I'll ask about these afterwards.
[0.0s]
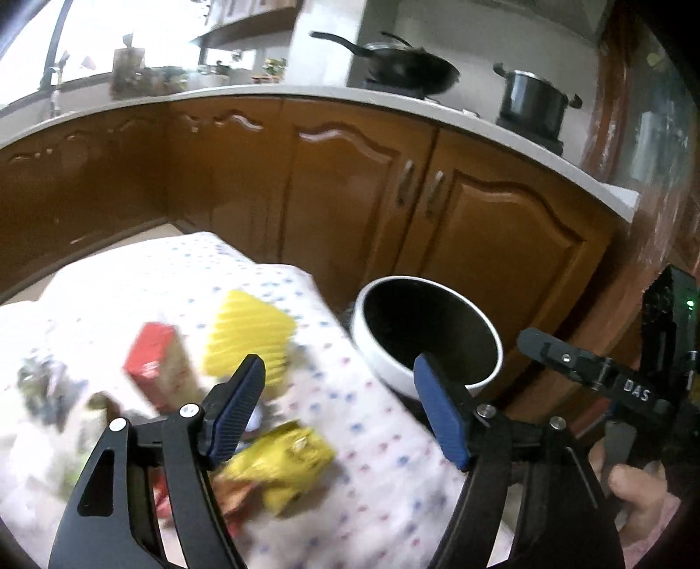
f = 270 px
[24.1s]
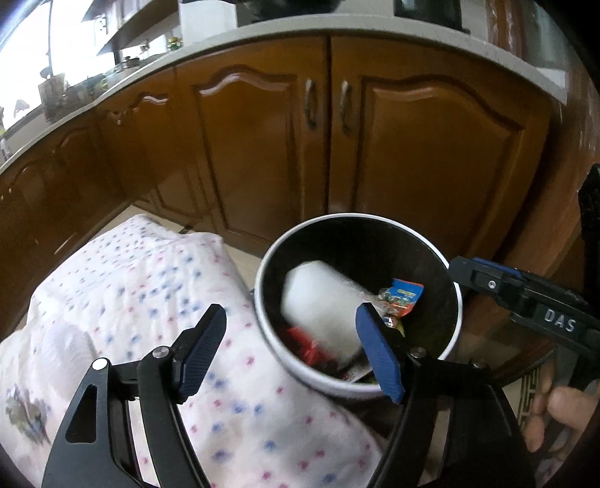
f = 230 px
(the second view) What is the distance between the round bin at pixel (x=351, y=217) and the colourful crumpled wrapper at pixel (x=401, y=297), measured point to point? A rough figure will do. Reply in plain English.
roughly 12 cm
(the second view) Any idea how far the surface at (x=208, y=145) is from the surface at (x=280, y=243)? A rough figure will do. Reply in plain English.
It's about 53 cm.
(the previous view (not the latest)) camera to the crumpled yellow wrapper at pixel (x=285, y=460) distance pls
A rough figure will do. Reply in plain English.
14 cm.
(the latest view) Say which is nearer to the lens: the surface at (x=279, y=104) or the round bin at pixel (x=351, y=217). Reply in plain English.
The round bin at pixel (x=351, y=217), I think.
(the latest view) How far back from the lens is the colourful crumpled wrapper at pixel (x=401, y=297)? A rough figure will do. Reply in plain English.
Maybe 25 cm.
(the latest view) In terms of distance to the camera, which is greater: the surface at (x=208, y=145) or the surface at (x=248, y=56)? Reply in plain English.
The surface at (x=208, y=145) is further away.
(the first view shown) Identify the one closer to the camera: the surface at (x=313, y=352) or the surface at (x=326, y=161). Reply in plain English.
It's the surface at (x=313, y=352).
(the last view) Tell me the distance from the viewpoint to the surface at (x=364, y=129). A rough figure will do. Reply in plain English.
It's 39 cm away.
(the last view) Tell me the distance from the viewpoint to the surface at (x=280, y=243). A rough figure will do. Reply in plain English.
It's 24 cm away.
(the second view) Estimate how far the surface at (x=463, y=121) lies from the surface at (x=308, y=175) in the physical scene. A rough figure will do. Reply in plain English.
Somewhere around 36 cm.
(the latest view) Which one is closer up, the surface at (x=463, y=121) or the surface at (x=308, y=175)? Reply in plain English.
That's the surface at (x=463, y=121).
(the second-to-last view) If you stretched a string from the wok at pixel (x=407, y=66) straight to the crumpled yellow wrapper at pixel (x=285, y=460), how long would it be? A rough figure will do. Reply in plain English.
It's about 91 cm.
